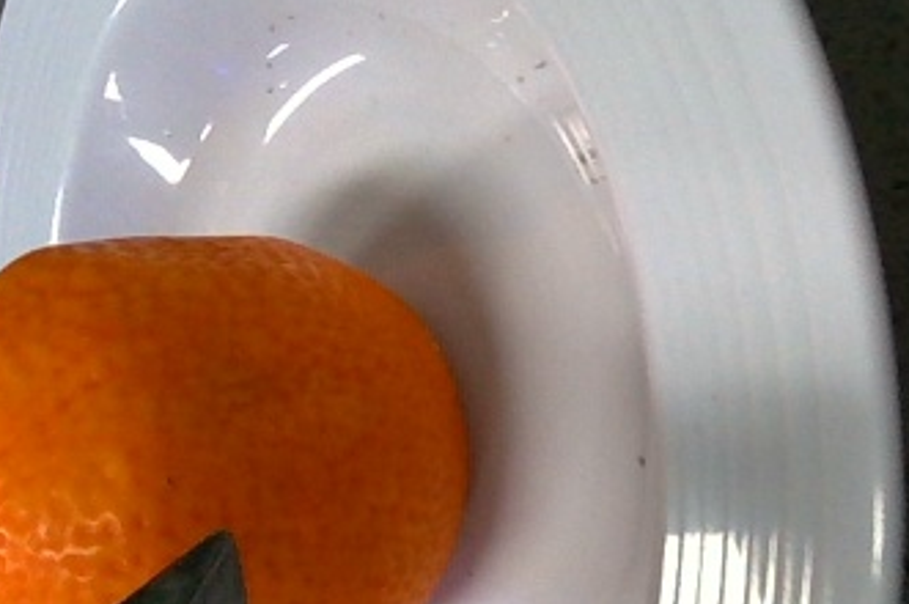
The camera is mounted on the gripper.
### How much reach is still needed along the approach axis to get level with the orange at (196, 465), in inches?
Roughly 1.0 inches.

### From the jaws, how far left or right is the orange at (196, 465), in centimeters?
Left: 5.2 centimeters.

